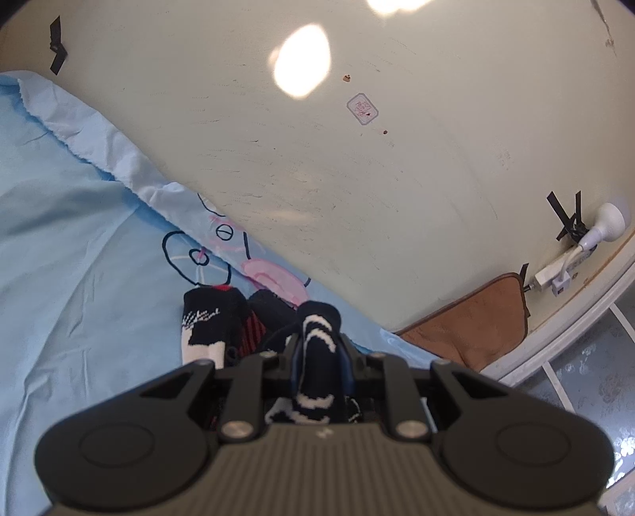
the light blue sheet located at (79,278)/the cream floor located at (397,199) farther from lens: cream floor
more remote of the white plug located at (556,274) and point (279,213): white plug located at (556,274)
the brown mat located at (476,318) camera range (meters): 0.52
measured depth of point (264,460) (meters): 0.05
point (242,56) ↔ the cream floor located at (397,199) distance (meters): 0.25
